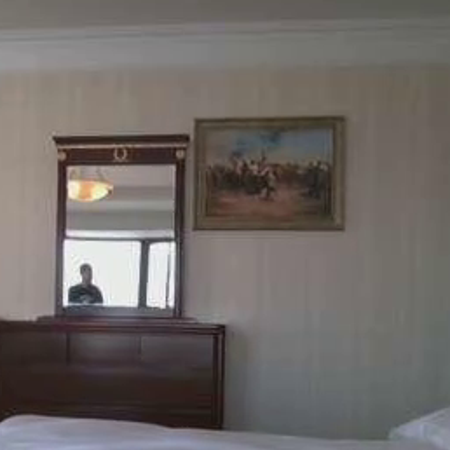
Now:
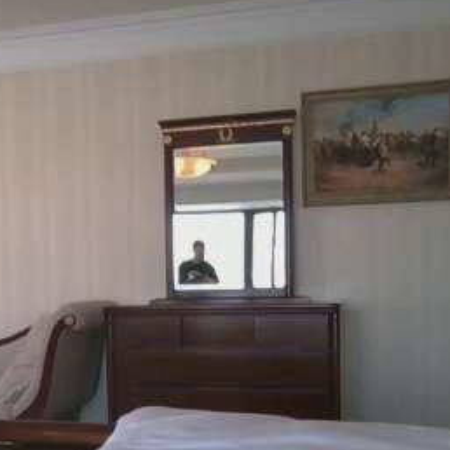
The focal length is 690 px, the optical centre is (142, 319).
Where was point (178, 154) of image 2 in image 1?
[73, 174]
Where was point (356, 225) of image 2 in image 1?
[244, 251]
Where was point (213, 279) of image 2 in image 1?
[100, 302]
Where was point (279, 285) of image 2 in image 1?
[167, 306]
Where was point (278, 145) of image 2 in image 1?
[170, 170]
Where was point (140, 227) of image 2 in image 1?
[31, 243]
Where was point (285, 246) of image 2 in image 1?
[173, 270]
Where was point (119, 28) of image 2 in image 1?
[17, 43]
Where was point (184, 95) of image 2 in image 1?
[79, 113]
